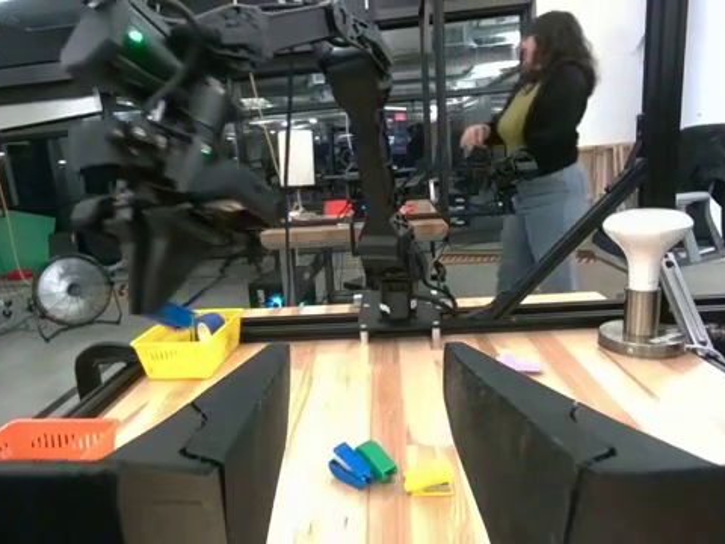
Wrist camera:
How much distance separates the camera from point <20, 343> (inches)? 133.3 inches
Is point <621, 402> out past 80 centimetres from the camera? no
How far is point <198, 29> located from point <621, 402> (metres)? 0.538 metres
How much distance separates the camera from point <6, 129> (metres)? 4.481 metres
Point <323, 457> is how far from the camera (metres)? 0.457 metres
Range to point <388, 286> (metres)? 0.755 metres
